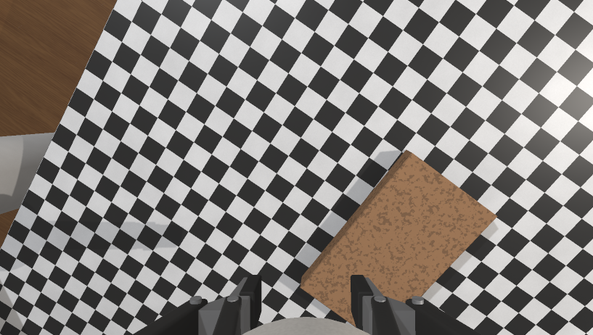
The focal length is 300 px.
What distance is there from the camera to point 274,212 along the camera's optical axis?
10.95 inches

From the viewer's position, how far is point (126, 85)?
0.889ft

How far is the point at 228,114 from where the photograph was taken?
0.266 m

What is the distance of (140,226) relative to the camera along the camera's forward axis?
29.5 centimetres

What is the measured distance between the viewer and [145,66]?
26.6 cm

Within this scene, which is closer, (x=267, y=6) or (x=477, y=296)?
(x=267, y=6)

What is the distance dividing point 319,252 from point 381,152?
0.108 metres

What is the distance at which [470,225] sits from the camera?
241 mm

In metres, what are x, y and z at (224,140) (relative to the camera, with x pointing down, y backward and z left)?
(-0.024, -0.271, 0.064)

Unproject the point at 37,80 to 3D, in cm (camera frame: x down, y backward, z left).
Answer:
(-31.1, -109.1, 92.2)

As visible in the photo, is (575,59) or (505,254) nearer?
(575,59)

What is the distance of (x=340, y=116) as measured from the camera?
256 millimetres

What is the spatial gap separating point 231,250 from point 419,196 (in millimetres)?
177

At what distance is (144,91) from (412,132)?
235mm

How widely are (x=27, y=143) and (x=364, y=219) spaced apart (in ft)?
1.347

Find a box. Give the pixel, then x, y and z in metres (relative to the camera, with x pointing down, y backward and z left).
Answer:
(398,237), at (0.058, -0.249, -0.085)

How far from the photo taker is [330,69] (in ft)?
0.820
